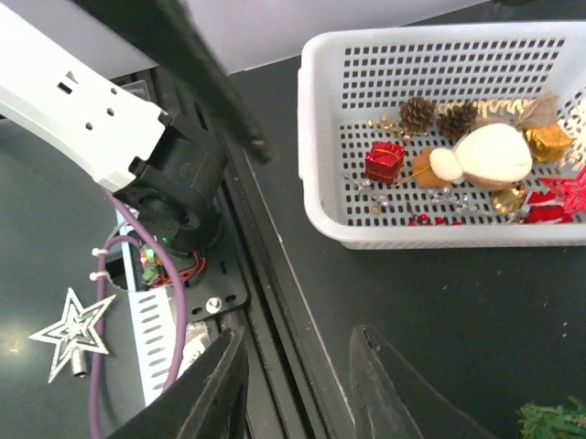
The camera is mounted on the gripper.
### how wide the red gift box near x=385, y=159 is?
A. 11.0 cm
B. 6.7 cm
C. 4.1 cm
C. 4.1 cm

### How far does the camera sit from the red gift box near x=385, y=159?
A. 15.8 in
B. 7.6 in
A. 15.8 in

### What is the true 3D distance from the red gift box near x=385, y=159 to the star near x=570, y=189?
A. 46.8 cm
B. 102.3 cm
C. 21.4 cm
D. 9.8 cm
C. 21.4 cm

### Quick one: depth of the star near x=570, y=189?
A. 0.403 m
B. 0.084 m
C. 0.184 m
A. 0.403 m

